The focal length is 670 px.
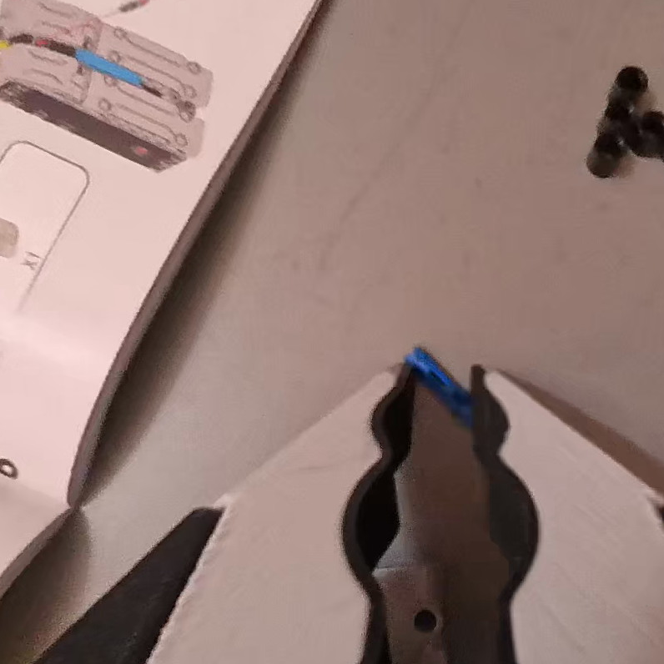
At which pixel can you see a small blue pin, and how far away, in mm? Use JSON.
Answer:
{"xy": [439, 389], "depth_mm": 153}

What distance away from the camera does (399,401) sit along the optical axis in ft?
0.40

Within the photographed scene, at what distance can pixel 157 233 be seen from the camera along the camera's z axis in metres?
0.16

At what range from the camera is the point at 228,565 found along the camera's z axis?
0.08 m

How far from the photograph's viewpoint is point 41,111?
0.17 m

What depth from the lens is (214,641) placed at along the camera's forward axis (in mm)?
73

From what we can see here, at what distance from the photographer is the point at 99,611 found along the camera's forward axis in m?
0.08

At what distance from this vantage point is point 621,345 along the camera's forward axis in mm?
150

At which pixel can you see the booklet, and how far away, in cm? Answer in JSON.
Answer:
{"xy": [16, 87], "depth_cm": 16.9}

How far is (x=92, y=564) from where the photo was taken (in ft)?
0.52
